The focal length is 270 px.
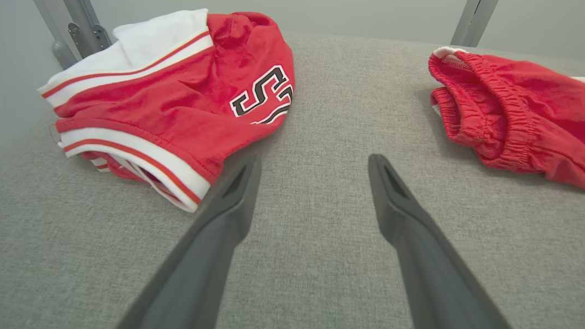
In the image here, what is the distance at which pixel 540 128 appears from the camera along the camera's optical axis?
0.175m

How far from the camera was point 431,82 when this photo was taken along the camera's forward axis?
0.286 m

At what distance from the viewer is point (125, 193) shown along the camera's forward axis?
194 millimetres

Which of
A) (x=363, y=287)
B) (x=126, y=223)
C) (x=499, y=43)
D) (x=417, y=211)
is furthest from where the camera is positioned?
(x=499, y=43)

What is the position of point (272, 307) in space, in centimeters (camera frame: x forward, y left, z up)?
(15.1, 1.1, -7.8)

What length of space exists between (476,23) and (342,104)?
64.8cm

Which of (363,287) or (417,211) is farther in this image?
(363,287)

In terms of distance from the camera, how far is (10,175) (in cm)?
21.6

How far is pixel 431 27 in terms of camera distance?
651 mm

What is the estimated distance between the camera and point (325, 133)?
8.99 inches

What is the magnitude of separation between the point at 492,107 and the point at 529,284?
0.126 meters

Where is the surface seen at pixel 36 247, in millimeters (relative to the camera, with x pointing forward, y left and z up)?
(173, 162, -53)

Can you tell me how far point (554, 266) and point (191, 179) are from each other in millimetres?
228

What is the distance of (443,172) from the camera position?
200mm

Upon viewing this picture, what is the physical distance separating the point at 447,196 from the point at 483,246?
1.49 inches

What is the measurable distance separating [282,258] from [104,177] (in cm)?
14.7

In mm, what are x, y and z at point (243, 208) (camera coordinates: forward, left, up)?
(86, 15, -14)

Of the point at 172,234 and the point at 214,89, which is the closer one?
the point at 172,234

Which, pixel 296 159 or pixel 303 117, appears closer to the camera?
pixel 296 159

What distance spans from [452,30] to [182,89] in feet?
2.405

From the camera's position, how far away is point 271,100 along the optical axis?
0.238 meters

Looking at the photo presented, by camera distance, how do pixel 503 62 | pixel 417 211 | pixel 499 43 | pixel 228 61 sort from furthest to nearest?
pixel 499 43, pixel 228 61, pixel 503 62, pixel 417 211

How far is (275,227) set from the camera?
0.176m
